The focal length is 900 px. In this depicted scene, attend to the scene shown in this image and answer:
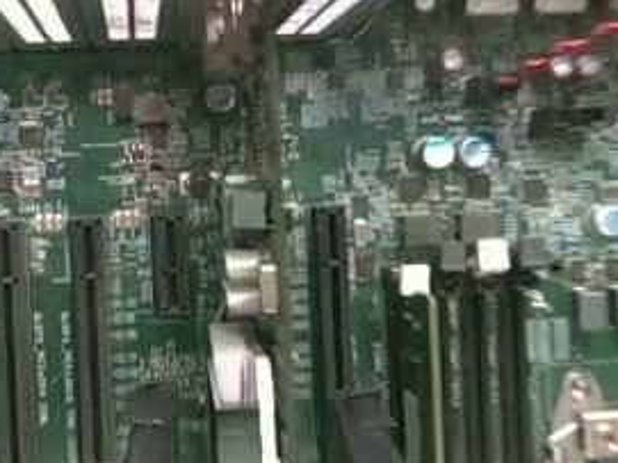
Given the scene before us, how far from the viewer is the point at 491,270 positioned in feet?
0.745

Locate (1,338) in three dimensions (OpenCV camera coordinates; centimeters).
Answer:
(-7.8, 2.7, 22.3)

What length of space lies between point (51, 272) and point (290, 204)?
0.210 feet

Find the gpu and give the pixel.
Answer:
[247, 452]

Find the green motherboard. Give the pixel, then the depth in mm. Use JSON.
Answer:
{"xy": [165, 215], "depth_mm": 230}

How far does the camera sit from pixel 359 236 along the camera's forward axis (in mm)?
239

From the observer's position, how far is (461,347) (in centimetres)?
24.2

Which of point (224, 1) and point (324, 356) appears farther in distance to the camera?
point (324, 356)

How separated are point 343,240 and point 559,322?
2.57 inches

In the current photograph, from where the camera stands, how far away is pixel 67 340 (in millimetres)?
227

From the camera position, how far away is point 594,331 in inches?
9.96

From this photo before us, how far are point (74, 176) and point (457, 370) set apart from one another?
4.38 inches

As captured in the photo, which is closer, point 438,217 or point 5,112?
point 5,112

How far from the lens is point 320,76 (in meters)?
0.236

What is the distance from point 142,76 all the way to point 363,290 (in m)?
0.080

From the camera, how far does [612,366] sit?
0.834 feet

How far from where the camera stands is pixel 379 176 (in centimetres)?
24.0

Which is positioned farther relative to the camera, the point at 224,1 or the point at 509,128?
the point at 509,128

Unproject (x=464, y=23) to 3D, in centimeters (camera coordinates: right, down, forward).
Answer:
(4.0, -5.5, 23.8)
